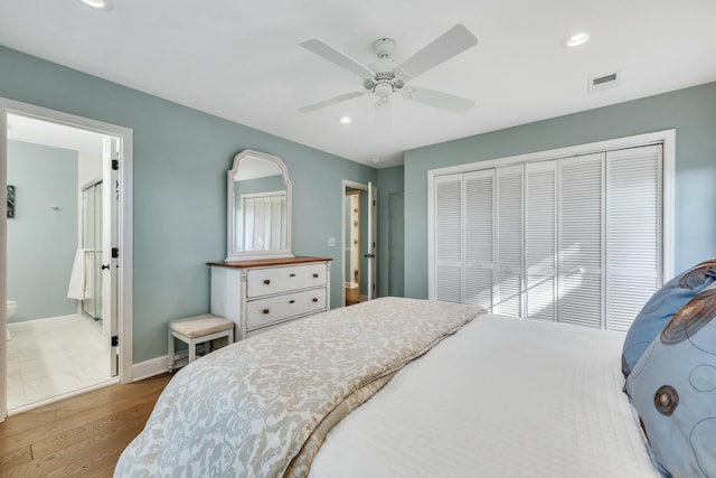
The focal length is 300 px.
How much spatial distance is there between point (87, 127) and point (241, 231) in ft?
4.71

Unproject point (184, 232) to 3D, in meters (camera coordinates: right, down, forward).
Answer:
(-1.62, -0.06, 2.82)

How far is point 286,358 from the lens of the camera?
44.9 inches

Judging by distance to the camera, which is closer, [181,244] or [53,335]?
[181,244]

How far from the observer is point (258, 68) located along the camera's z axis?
2.20m

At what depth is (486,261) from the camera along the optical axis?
141 inches

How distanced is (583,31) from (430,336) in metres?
2.02

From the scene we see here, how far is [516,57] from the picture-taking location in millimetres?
2076

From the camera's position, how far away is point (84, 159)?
438cm

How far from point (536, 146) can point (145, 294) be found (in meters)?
4.07

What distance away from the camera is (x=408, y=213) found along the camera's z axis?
13.9ft

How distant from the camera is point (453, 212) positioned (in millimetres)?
3830

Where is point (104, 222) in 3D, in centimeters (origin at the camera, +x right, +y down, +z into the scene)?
(-220, -15, 263)

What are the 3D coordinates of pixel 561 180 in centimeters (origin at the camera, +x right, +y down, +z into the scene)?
(211, -60, 314)

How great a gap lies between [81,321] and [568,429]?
550cm

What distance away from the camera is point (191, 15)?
1688 millimetres

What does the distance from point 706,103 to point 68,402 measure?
5.45 metres

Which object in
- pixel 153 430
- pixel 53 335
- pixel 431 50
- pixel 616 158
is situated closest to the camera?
pixel 153 430

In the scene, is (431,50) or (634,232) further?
(634,232)

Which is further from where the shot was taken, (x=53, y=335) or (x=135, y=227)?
(x=53, y=335)

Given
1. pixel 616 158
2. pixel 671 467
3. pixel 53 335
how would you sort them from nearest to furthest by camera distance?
pixel 671 467 < pixel 616 158 < pixel 53 335

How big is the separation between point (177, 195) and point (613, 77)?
12.3 feet

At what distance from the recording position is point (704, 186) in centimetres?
248
